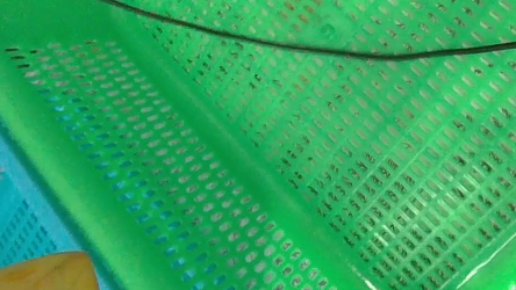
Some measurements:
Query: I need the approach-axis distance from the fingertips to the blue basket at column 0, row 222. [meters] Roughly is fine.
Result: 0.24 m
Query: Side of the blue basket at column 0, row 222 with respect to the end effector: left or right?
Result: Left
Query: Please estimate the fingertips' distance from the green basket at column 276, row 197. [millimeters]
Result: 185 mm
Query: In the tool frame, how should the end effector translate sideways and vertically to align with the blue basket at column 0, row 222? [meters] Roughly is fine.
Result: Left by 0.28 m / down by 0.19 m
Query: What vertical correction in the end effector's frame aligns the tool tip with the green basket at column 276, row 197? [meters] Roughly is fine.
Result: Down by 0.10 m
